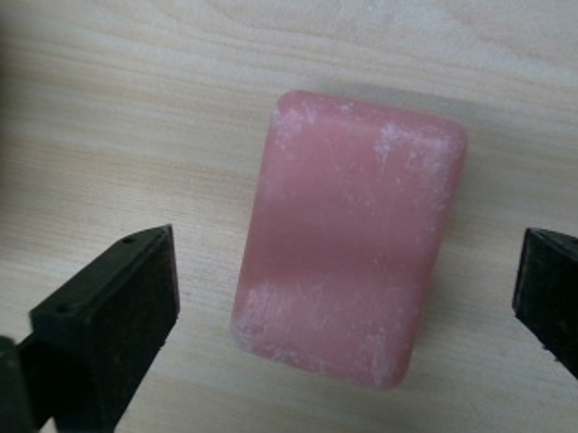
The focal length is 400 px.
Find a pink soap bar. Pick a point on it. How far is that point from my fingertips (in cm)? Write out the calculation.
Where the fingertips would meet: pixel (341, 243), depth: about 11.2 cm
Pink soap bar: pixel (362, 160), depth: about 10.2 cm
Forward = object depth - fingertip depth = 10.2 - 11.2 = -1.0 cm
Right of the fingertips: about 0.5 cm
Down from the fingertips: about -2.2 cm
Total distance = sqrt(forward^2 + right^2 + down^2) = sqrt((-1.0)^2 + 0.5^2 + (-2.2)^2) = 2.5 cm
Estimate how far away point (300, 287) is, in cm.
10.9
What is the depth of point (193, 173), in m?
0.142
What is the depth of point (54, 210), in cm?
15.5
